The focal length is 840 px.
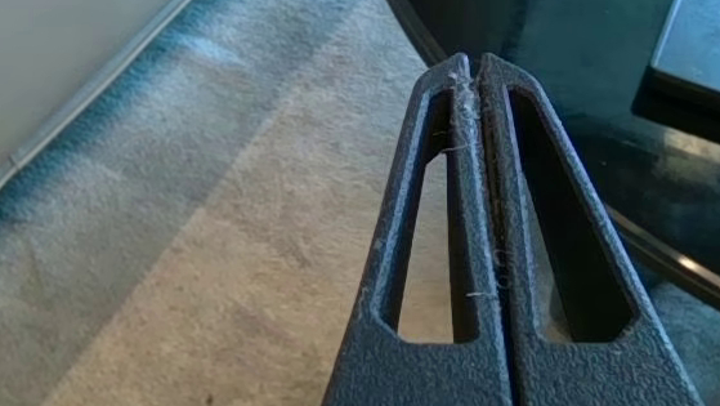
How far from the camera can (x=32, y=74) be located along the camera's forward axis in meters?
0.824

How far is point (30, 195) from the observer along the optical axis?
3.341 ft

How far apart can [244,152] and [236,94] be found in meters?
0.105

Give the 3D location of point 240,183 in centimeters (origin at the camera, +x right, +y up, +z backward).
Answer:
(-14.5, 2.4, -103.4)

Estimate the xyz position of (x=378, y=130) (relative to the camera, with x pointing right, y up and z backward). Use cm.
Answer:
(2.3, 9.3, -108.8)

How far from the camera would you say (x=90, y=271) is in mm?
957

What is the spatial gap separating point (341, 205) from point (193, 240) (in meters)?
0.176

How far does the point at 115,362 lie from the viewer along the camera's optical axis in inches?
35.03

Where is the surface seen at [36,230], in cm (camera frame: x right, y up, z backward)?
(-37.0, -3.0, -99.0)

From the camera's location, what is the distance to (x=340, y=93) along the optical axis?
112.8 centimetres

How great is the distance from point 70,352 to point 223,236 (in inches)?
7.96

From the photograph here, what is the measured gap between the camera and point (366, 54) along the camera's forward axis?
1173mm

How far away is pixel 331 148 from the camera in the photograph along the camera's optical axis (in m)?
1.070

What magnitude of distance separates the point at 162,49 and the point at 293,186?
1.019ft

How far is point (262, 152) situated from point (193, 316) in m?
0.237

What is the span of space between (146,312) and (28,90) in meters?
0.263

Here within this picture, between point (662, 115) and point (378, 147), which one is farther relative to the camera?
point (378, 147)

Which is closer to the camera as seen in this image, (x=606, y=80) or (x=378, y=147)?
(x=606, y=80)

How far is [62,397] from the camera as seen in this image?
0.868 metres

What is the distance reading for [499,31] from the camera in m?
0.548
